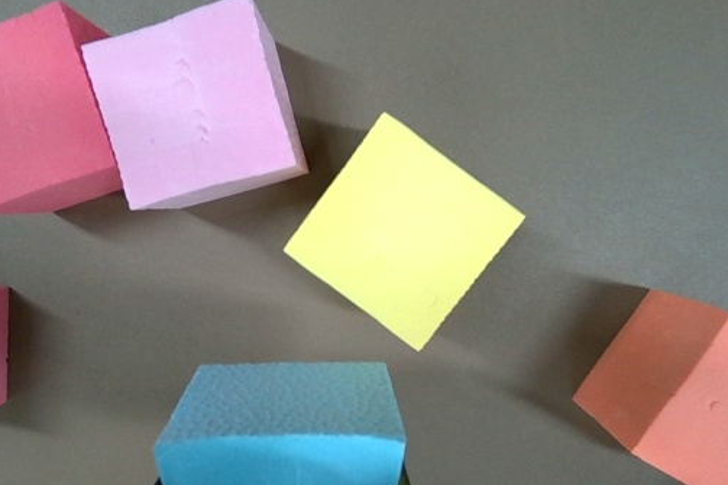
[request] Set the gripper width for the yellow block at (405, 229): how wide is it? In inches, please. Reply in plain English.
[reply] The breadth of the yellow block at (405, 229) is about 2.3 in.
